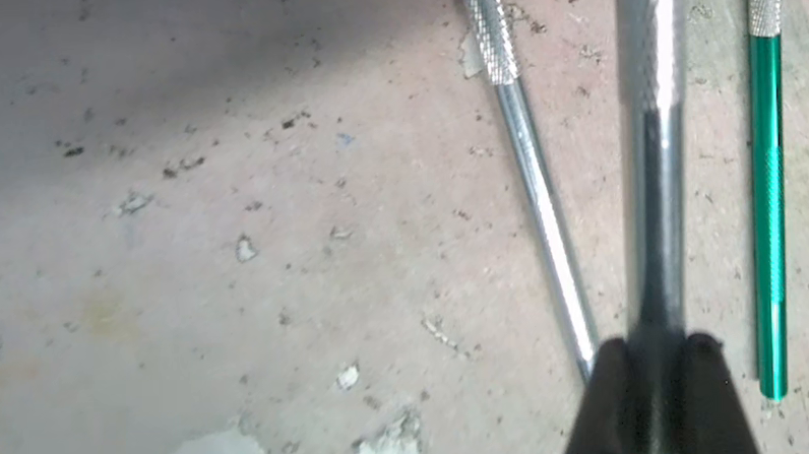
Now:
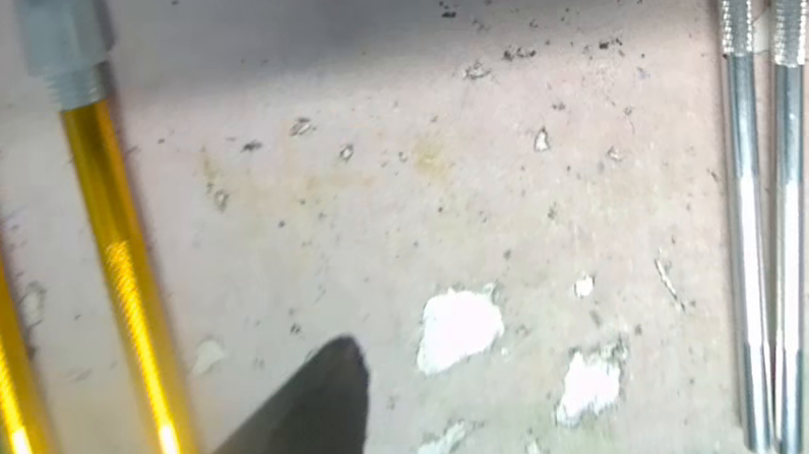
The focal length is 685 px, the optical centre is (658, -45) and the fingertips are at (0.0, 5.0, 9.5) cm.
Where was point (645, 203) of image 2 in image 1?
[392, 270]
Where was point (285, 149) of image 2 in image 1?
out of view
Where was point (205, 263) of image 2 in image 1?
out of view
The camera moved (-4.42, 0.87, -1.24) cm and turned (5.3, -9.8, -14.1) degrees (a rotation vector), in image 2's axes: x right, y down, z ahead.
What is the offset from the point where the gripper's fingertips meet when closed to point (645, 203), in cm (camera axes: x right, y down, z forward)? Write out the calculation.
Same point in image 1: (392, 270)
Lens distortion: small
Corrected for the turn = (392, 270) rotated by (-5.3, 9.8, 14.1) degrees = (437, 268)
Shift in x = 437 - 645 = -208 px
Pixels from centre = 437 - 658 = -221 px
Depth = (focal length × move right - pixels from centre × move ahead) / shift = (685 × (-4.42) - (-221) × (-1.24)) / (-208) = (-3027.7 - 274.04) / (-208) = -3301.74 / (-208) = 15.9 cm
Right of the camera ≈ -0.3 cm
Down from the camera ≈ 5.4 cm
From the fingertips = (right, down, depth) - fingertips = (-0.3, 5.4, 15.9) - (0.0, 5.0, 9.5) = (-0.3, 0.4, 6.4) cm
Between the fingers? no
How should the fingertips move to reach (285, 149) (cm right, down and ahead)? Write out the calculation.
Same point in image 1: out of view, so can't triangulate
Estimated depth ≈ 14.8 cm
Right of the camera ≈ -8.1 cm
Down from the camera ≈ 3.9 cm
From the fingertips = (right, down, depth) - fingertips = (-8.1, 3.9, 14.8) - (0.0, 5.0, 9.5) = (-8.1, -1.1, 5.3) cm
Between the fingers? no
